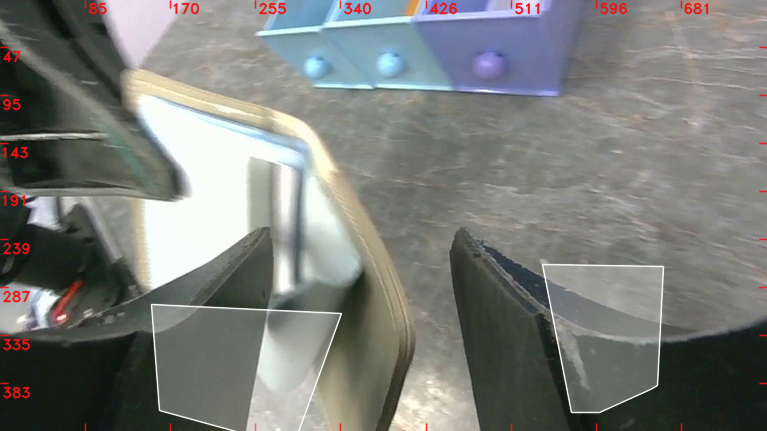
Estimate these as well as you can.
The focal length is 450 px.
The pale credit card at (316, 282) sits two centimetres from the gripper's fingertips.
